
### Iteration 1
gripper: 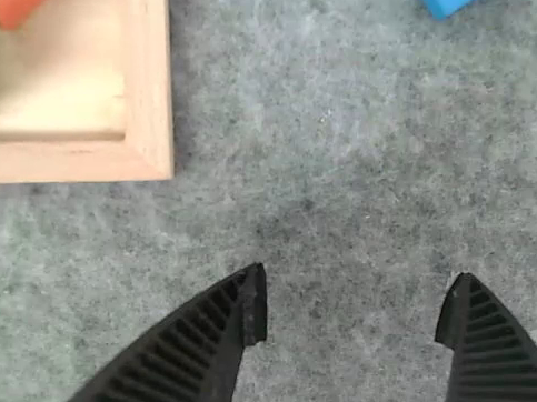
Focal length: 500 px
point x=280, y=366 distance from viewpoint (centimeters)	14
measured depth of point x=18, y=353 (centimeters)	13
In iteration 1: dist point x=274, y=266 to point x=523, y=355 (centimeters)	7
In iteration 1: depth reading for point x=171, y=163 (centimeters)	12

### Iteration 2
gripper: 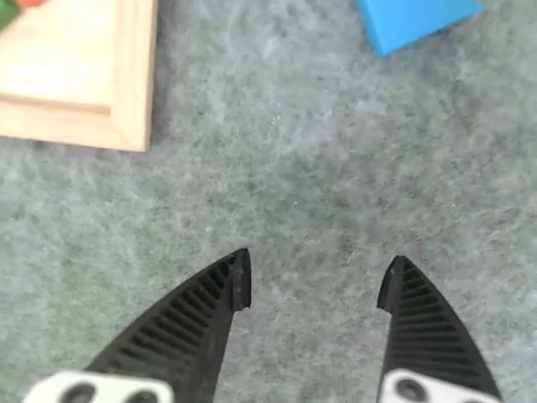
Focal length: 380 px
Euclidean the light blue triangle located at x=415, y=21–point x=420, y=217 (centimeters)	7
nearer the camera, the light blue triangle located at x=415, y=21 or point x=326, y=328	light blue triangle located at x=415, y=21
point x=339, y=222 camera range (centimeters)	14

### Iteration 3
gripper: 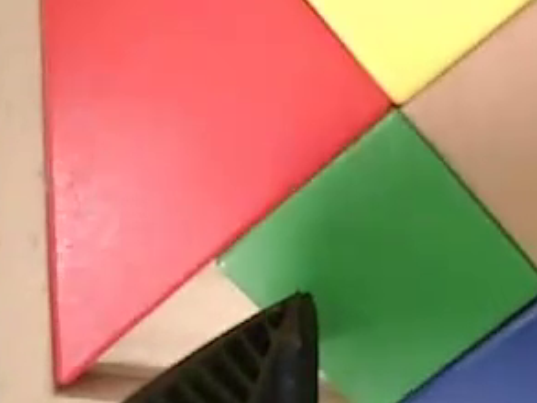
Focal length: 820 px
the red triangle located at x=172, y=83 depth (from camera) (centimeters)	12
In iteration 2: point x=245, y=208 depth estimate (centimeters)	14
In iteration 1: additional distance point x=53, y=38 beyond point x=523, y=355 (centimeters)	3
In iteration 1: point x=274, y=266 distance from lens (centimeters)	14
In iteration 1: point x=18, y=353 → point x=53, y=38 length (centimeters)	8
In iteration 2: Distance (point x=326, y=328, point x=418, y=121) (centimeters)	9
